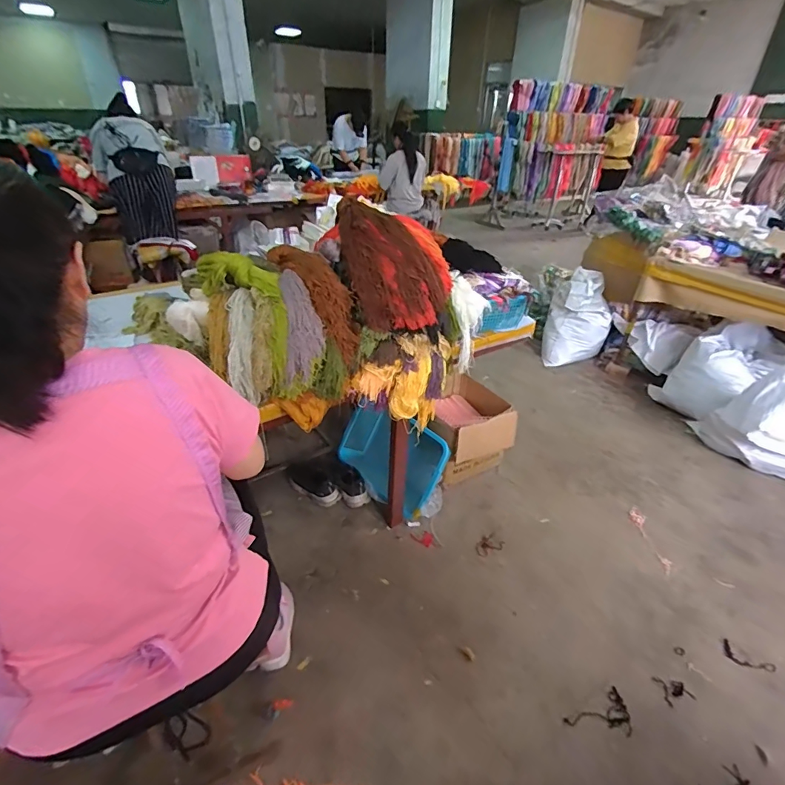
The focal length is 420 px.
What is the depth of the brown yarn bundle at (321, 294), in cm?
96.6
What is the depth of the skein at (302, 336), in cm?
88.6
